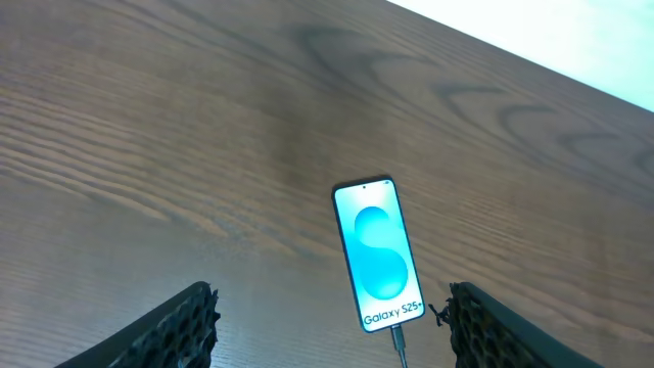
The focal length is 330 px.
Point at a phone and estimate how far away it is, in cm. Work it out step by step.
Position in the image: (382, 270)
Edges: (361, 179), (394, 324)
Span in pixels = √((394 - 361)² + (324 - 179)²) = 149 px
Physical span ≈ 16.1 cm
Distance from the camera = focal length × physical span / span in pixels = 330 × 16.1 / 149 = 35.7 cm
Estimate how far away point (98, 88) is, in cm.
33.8
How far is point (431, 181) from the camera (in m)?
0.405
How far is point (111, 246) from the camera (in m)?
0.314
